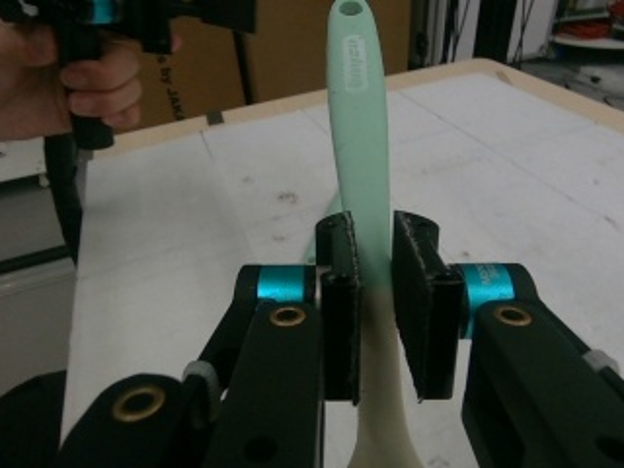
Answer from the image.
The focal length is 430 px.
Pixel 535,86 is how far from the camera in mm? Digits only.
550

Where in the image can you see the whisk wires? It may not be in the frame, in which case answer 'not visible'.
not visible

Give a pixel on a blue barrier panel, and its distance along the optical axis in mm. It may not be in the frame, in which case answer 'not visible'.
not visible

